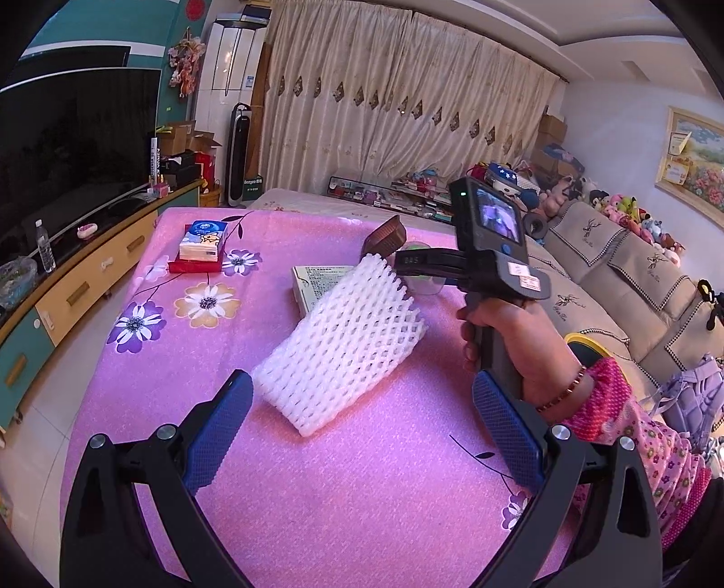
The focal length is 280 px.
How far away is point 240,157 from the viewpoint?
201.4 centimetres

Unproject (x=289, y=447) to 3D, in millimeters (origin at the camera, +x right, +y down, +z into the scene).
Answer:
(-50, 105, 173)

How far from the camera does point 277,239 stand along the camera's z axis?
401mm

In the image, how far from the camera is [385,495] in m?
0.157

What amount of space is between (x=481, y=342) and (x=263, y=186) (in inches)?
109.91

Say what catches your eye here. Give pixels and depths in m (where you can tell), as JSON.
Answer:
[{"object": "white foam net sleeve", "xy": [344, 344]}, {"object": "tissue pack", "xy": [201, 239], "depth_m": 0.307}, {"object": "yellow-rimmed bin", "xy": [583, 344], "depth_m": 0.471}, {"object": "flat paper box", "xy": [316, 284], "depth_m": 0.280}]

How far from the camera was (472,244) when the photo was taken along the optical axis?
8.45 inches

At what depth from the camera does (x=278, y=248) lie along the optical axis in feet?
1.264

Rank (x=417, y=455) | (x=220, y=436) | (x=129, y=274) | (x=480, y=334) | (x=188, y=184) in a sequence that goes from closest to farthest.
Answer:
(x=220, y=436)
(x=417, y=455)
(x=480, y=334)
(x=129, y=274)
(x=188, y=184)

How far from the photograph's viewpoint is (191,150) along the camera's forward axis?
163.0 centimetres

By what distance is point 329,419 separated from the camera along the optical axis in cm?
18.4

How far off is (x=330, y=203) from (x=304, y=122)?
98.0 cm

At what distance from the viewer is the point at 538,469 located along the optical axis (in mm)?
55

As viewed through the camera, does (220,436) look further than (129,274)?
No

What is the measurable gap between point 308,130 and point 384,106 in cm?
79.6

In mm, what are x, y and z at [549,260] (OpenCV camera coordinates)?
(1285, -255, 1558)

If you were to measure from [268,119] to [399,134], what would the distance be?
1346 millimetres

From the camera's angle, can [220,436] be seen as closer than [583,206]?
Yes
